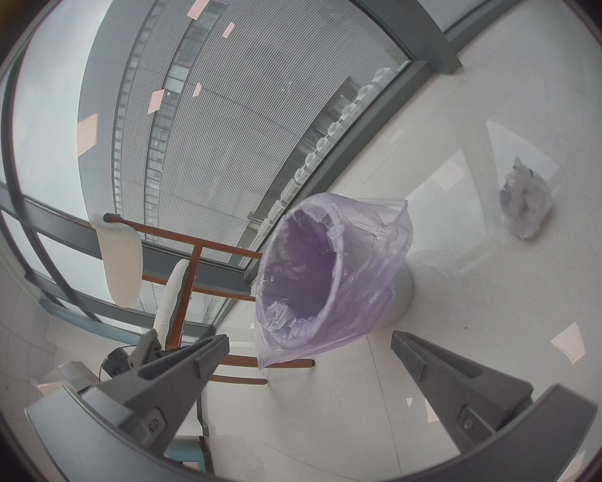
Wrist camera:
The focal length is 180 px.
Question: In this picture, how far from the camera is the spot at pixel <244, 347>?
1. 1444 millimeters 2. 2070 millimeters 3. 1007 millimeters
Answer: 3

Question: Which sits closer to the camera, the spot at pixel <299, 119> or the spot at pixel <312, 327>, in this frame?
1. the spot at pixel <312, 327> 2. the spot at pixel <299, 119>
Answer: 1

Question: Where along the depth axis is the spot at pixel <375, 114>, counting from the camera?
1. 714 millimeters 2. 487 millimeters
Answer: 2

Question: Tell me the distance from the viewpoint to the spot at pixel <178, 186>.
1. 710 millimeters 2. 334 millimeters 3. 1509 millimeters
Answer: 1

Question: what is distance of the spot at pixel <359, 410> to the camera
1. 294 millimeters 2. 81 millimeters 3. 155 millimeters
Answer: 1

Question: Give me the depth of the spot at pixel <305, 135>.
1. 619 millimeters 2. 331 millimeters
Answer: 1

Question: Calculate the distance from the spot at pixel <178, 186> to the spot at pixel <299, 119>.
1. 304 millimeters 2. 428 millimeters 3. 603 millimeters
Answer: 3

